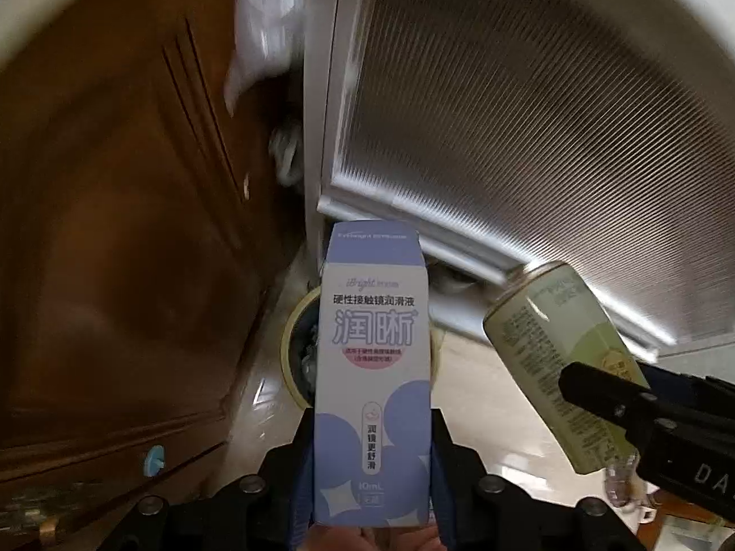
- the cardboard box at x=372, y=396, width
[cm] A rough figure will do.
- 3 cm.
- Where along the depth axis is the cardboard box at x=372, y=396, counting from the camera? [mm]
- 103 mm.
